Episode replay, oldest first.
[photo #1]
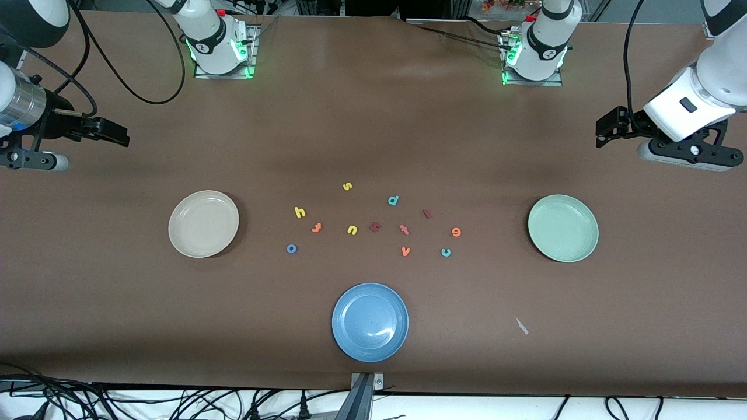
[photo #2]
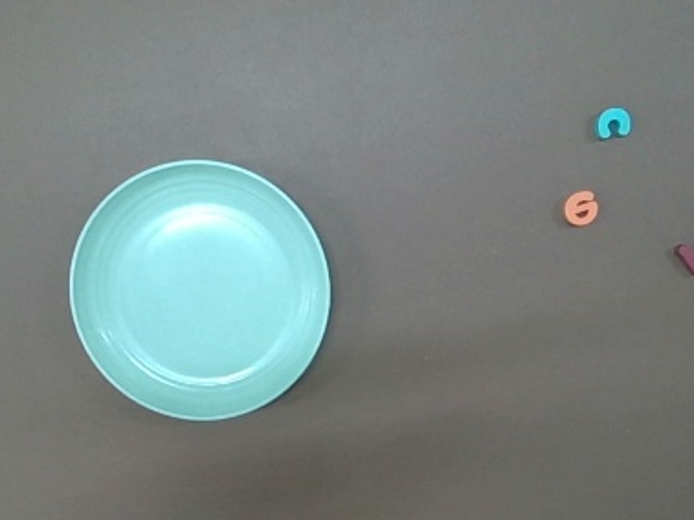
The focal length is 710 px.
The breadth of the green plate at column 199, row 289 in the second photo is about 19.8 centimeters.
